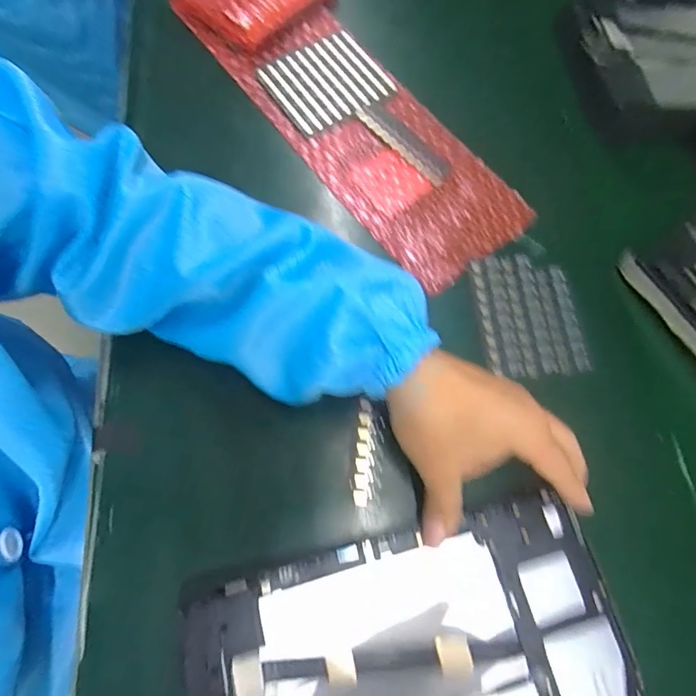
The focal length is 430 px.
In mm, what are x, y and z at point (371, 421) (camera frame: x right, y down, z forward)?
(16, 50, 288)

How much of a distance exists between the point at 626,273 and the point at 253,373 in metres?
0.291

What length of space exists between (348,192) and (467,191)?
9.6 centimetres

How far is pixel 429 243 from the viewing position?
1.084 feet

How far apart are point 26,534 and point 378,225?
1.078 feet

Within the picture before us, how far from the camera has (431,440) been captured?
0.223m

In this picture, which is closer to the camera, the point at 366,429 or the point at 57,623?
the point at 366,429

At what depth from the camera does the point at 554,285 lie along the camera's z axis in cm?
32.6

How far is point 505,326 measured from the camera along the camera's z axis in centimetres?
31.6

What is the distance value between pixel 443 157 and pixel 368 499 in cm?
27.8

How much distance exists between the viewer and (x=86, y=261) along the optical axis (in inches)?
9.58

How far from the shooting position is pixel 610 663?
0.238m

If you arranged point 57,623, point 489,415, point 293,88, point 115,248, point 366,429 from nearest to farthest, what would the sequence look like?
point 489,415
point 115,248
point 366,429
point 57,623
point 293,88

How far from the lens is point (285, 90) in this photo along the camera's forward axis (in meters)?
0.377

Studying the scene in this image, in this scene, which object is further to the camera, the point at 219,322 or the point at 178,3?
the point at 178,3

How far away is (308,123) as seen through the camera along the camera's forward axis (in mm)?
368

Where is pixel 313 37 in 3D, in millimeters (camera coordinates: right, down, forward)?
(-32, -288, 396)

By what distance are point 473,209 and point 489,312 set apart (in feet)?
0.288

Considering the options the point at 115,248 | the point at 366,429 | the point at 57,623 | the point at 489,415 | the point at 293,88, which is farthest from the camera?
the point at 293,88

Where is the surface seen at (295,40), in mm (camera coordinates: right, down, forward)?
(-49, -286, 397)

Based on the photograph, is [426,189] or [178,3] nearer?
[426,189]

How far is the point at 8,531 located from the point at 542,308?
387 millimetres

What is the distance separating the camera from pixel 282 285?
0.211 metres
